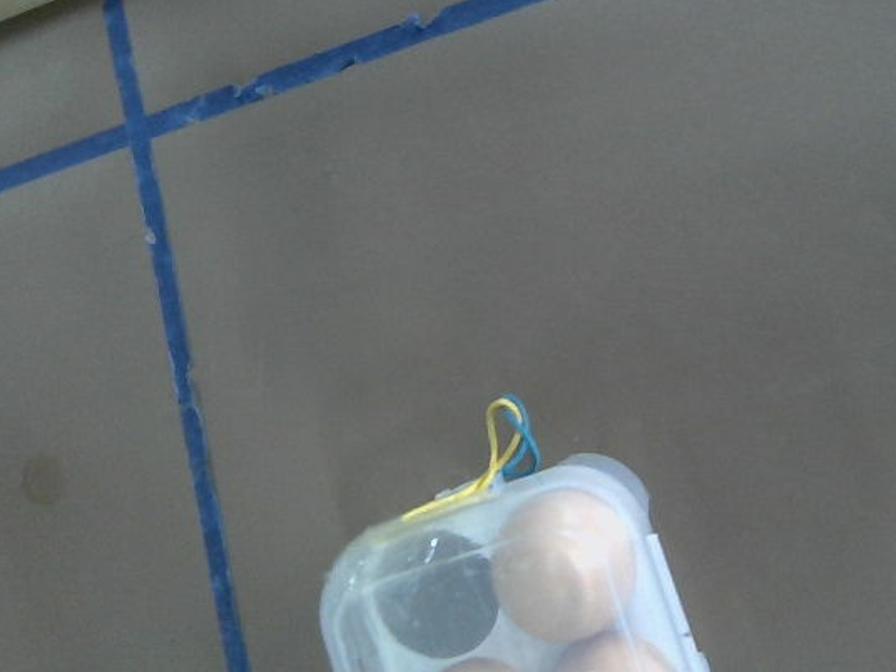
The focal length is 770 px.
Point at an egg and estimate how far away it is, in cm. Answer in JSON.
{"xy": [564, 567], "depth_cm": 21.4}
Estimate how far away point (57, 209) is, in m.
0.327
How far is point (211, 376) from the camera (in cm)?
30.8
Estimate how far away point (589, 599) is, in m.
0.212
